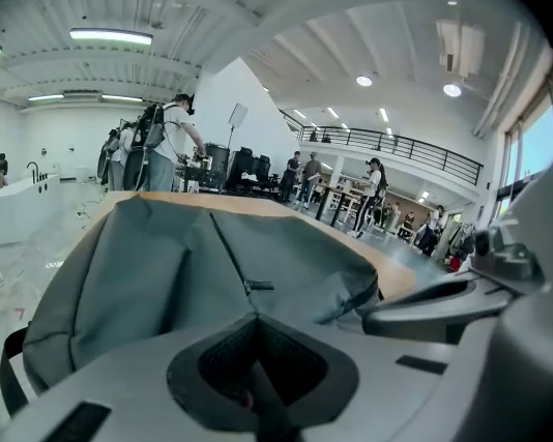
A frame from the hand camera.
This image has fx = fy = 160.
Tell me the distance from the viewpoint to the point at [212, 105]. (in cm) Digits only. 276.0
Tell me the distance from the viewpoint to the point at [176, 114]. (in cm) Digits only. 117.4
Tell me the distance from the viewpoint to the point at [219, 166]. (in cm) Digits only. 317.8
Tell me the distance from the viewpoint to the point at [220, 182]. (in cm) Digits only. 182.4
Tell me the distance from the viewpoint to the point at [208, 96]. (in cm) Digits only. 259.3
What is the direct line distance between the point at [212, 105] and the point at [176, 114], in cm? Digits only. 216.9
